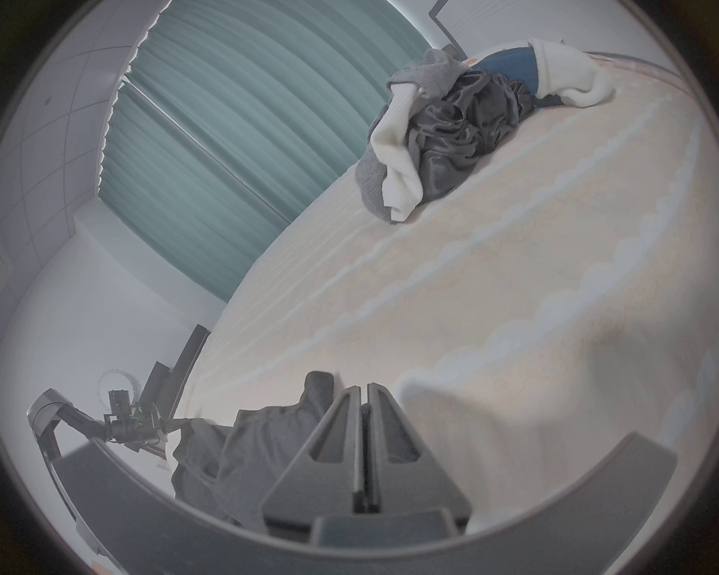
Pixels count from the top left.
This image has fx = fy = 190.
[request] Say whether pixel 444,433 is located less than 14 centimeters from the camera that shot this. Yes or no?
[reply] yes
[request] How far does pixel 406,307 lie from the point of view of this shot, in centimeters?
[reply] roughly 13.9 centimeters
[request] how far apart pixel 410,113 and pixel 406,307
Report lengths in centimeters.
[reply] roughly 19.8 centimeters
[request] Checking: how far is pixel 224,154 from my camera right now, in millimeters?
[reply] roughly 1175 millimeters
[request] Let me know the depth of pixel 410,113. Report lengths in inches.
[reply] roughly 6.2 inches
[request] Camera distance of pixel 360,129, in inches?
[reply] roughly 44.1 inches
